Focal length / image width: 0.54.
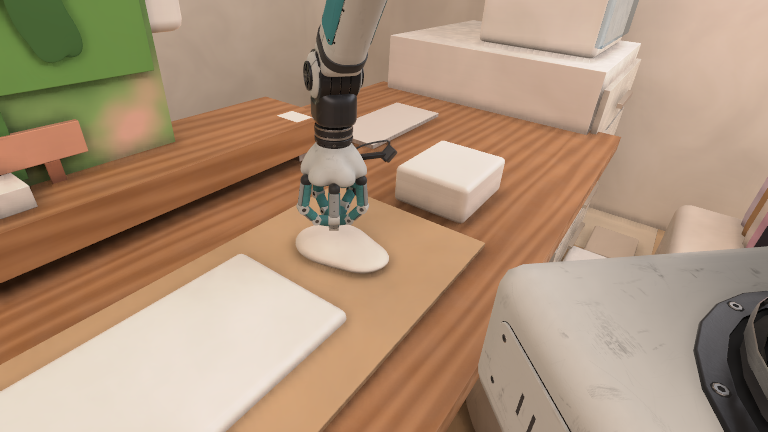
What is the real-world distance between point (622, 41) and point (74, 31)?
207.2cm

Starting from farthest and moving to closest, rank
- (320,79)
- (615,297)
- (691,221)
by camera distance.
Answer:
(691,221) → (320,79) → (615,297)

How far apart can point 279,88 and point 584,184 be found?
214.6 centimetres

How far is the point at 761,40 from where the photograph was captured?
1.834m

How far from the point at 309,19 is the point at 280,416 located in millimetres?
2727

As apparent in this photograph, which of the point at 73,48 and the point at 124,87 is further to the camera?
the point at 124,87

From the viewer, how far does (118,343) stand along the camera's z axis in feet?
1.869

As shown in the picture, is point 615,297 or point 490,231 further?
point 490,231

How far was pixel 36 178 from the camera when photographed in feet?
2.467

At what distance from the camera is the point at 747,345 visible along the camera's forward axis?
0.142 meters

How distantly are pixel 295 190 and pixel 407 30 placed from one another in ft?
6.963

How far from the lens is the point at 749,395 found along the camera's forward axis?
137 mm

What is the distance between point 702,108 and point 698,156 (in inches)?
9.48

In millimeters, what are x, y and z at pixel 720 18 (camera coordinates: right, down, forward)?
(1492, -875, 1880)

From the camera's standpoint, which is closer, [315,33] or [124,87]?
[124,87]

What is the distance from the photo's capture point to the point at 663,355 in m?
0.150

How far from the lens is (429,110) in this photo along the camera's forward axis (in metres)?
1.593

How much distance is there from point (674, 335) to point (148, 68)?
0.941 m

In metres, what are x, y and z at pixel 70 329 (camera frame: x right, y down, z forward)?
(-0.447, 0.162, 0.604)

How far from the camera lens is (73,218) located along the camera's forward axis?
705 mm

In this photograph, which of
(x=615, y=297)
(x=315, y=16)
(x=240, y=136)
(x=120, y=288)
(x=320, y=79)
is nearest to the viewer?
(x=615, y=297)

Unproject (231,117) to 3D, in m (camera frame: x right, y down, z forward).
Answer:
(-0.394, -0.255, 1.097)

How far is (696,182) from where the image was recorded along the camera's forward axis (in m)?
2.186
